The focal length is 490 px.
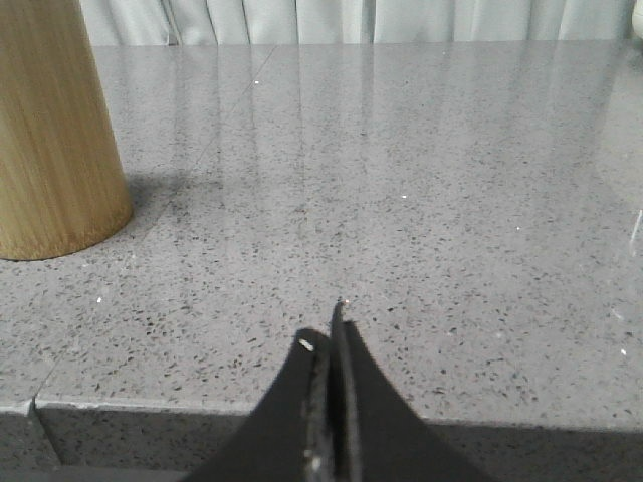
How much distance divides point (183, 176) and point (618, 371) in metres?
0.277

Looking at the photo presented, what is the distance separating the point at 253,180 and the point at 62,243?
0.125 metres

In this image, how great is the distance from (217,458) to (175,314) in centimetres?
16.3

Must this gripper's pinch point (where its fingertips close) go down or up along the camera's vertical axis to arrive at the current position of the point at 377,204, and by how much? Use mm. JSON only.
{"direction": "up", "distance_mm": 47}

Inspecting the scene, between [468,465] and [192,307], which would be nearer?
[468,465]

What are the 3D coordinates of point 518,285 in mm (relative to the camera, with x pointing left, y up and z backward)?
(-94, -26, -233)

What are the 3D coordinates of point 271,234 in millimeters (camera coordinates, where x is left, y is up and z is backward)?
(26, -3, -278)

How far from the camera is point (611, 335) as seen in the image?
204mm

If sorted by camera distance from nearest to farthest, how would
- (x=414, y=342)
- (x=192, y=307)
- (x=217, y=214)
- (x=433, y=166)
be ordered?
(x=414, y=342), (x=192, y=307), (x=217, y=214), (x=433, y=166)

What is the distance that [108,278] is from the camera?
247mm

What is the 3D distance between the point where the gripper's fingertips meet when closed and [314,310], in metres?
0.106

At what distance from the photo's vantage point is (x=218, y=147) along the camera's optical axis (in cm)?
39.2

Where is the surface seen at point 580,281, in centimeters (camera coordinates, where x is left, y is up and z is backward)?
(-12.3, -2.5, -23.4)

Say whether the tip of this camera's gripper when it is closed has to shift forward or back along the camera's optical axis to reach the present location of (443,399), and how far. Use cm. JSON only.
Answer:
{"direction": "forward", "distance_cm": 6.3}

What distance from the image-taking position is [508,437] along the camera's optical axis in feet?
0.564

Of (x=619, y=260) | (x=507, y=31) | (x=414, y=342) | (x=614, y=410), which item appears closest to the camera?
(x=614, y=410)

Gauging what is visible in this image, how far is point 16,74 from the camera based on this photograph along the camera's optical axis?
21.7 cm

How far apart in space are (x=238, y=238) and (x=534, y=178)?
19.9 centimetres

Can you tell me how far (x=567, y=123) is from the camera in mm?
417

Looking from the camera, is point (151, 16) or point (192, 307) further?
point (151, 16)

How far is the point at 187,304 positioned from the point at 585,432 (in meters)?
0.165

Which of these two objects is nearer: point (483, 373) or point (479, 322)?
point (483, 373)

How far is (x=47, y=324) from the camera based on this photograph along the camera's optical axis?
0.219 metres

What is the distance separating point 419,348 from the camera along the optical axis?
0.201m

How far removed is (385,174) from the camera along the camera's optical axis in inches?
13.47

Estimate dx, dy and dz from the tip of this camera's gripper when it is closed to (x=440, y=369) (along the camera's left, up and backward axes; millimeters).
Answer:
(-44, -22, -74)

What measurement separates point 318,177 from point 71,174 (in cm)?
15.4
